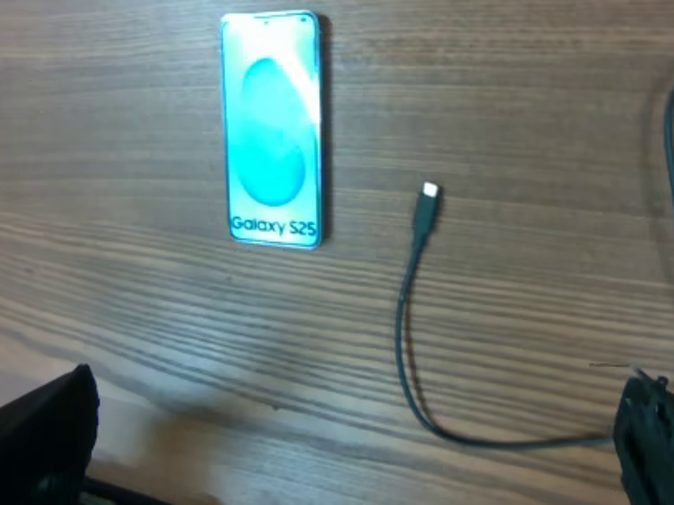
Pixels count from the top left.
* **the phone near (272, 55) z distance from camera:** 33.9 cm
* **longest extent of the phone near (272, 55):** 14.7 cm
